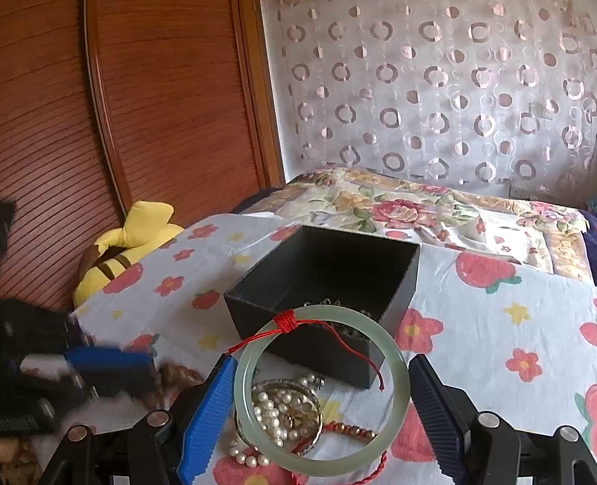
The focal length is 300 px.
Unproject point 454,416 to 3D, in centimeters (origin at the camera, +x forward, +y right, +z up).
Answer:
(6.6, 4.4, -4.9)

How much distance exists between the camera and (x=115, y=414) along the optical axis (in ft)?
0.649

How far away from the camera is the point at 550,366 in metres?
0.167

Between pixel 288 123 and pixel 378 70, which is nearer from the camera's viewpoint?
pixel 378 70

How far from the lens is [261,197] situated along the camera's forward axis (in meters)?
1.338

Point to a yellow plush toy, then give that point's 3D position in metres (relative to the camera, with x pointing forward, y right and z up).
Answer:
(131, 248), at (0.712, -0.447, -0.002)

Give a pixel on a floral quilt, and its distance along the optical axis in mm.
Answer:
[422,214], 1044 mm

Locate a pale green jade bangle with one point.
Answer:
[395,359]

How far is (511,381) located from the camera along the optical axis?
0.552ft

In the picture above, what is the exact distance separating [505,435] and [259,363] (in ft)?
0.686

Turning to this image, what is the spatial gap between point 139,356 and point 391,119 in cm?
205.1

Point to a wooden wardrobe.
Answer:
(82,102)

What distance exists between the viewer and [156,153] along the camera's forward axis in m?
0.914

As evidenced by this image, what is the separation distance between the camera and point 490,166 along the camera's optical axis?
1630mm

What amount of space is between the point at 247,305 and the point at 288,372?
64mm

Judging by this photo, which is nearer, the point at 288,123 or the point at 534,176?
the point at 534,176

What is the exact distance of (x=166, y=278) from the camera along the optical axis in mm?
388

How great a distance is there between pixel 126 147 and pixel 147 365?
0.885 m

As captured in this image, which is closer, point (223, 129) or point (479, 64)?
point (223, 129)

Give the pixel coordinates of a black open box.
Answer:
(325, 296)

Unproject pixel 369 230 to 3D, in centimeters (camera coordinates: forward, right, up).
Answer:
(96.4, 23.0, 4.1)

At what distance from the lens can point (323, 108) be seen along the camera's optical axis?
2049mm
